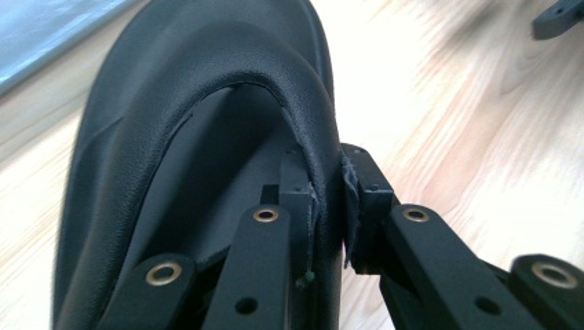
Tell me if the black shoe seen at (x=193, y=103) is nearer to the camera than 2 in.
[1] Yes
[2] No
2
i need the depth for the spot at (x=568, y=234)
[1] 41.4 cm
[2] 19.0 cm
2
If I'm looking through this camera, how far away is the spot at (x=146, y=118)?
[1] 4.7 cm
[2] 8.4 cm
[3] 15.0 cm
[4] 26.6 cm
2
